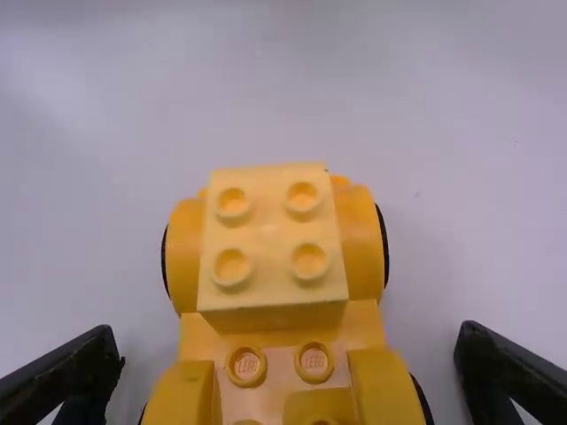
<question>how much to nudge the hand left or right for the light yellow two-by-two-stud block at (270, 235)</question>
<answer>left by 4 millimetres</answer>
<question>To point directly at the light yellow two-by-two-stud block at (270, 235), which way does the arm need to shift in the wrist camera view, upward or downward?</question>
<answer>up</answer>
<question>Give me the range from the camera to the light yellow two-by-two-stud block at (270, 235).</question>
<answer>80 millimetres</answer>
